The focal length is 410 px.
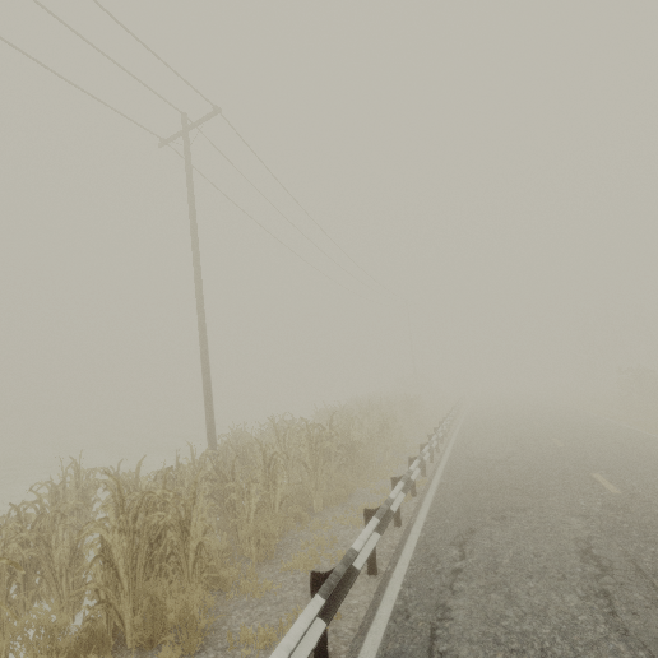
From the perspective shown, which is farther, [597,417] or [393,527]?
[597,417]

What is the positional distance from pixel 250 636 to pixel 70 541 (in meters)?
3.11

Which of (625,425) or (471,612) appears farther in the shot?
(625,425)

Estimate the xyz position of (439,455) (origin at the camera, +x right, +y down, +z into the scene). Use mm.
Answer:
(3860, 4589, 14308)

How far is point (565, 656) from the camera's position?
3.58 meters

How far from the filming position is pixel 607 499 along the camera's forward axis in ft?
25.9

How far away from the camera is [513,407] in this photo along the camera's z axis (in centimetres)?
3060

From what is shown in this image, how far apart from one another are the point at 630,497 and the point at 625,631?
5037 millimetres

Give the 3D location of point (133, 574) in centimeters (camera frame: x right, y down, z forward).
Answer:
(-222, 281, 439)

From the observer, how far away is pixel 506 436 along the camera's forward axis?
16.6 m

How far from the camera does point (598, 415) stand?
24.2 m

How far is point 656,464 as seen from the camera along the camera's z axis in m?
10.7

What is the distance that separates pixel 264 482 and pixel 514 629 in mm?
4444

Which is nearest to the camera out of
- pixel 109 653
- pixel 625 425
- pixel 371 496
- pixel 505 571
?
pixel 109 653

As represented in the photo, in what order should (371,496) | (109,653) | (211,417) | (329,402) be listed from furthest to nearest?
1. (329,402)
2. (211,417)
3. (371,496)
4. (109,653)

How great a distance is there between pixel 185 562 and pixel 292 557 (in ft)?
7.19

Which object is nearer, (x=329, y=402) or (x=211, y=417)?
(x=211, y=417)

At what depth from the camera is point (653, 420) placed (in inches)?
814

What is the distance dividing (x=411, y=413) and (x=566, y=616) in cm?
1793
